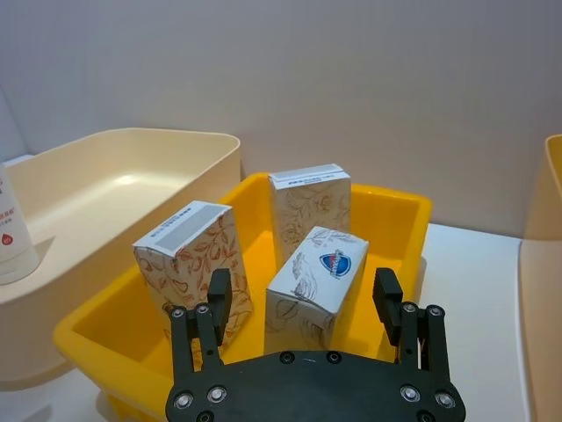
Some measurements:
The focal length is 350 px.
> Is the camera closer to the cartons at pixel (312, 285) than to pixel (457, 24)?
Yes
> Work out how much farther pixel (156, 90) lies from the camera than pixel (293, 69) does.
About 10cm further away.
> Of pixel (80, 346) and pixel (167, 139), which lies nearer to the camera?
Pixel (80, 346) is nearer.
> Depth estimate for pixel (46, 220), please.
Estimated at 44cm.
> For this image, determine the depth of pixel (449, 81).
Approximately 32cm.
